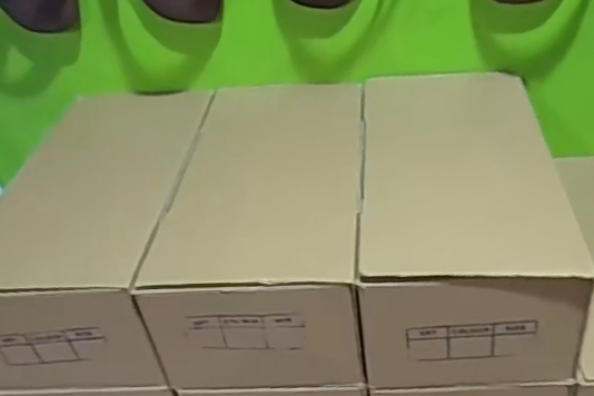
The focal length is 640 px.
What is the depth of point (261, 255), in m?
0.46
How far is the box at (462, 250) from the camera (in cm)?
49.5
